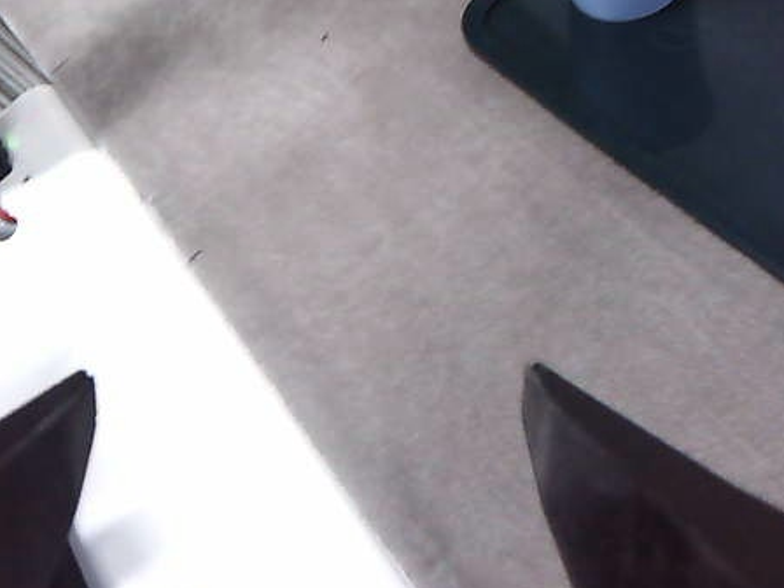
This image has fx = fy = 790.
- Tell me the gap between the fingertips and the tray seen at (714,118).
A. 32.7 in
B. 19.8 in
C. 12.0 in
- C
